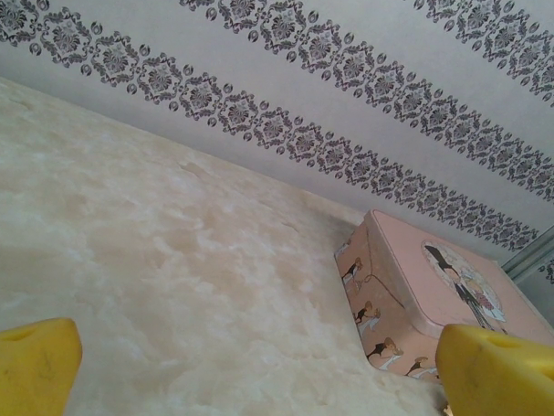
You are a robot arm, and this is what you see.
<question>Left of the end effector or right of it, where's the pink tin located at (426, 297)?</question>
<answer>right</answer>
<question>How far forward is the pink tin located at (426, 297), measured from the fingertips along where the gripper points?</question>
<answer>21.6 cm</answer>
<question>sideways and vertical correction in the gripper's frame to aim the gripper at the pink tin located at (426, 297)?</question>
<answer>right by 17.0 cm, down by 16.6 cm</answer>
